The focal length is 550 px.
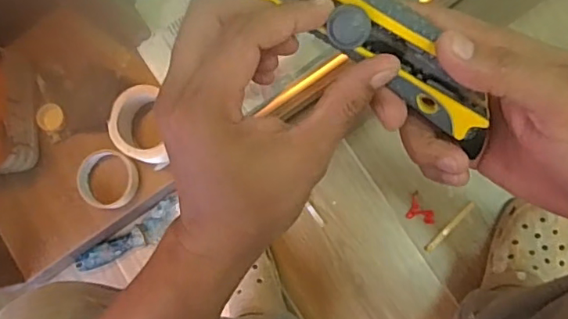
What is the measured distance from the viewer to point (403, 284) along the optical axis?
31.87 inches

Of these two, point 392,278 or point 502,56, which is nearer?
point 502,56

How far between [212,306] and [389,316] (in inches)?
22.31

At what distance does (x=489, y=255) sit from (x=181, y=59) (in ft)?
2.121

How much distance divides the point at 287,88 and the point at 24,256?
0.622 m

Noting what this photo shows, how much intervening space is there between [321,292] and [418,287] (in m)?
0.144

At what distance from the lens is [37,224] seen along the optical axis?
827 mm

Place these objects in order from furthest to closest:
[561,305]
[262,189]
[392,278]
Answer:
[392,278]
[561,305]
[262,189]

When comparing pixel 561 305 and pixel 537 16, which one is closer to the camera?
pixel 561 305

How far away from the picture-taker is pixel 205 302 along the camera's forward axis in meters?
0.296

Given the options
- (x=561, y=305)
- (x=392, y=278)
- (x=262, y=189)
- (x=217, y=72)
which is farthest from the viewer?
(x=392, y=278)

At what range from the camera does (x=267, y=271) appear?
2.610ft

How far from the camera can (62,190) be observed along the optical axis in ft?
2.710

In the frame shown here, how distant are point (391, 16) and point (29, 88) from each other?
712 millimetres

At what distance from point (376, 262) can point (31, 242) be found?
1.700 ft

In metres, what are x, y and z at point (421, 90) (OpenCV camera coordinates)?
(0.068, -0.034, 0.271)

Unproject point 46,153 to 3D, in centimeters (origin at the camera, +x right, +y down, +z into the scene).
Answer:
(-36.1, -0.9, 83.2)

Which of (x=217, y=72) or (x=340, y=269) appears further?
(x=340, y=269)

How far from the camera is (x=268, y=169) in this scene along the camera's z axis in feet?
0.870

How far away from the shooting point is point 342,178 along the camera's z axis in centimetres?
82.2

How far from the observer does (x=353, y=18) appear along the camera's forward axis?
0.260 m

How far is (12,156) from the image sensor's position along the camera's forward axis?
2.554 ft

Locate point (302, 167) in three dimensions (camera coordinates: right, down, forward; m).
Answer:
(0.009, 0.004, 0.269)
